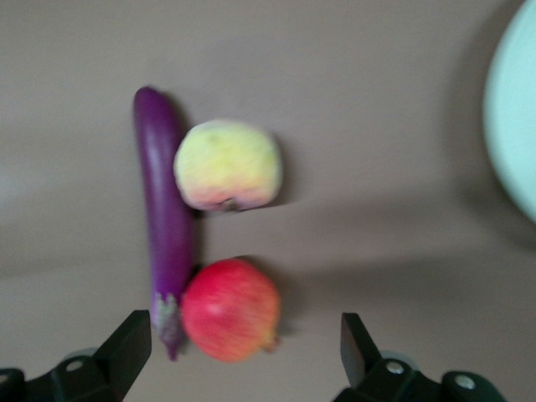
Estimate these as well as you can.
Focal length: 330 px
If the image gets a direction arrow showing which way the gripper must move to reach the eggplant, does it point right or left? Left
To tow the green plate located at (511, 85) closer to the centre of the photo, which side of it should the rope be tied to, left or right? Left
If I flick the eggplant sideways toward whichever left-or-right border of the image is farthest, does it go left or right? Right
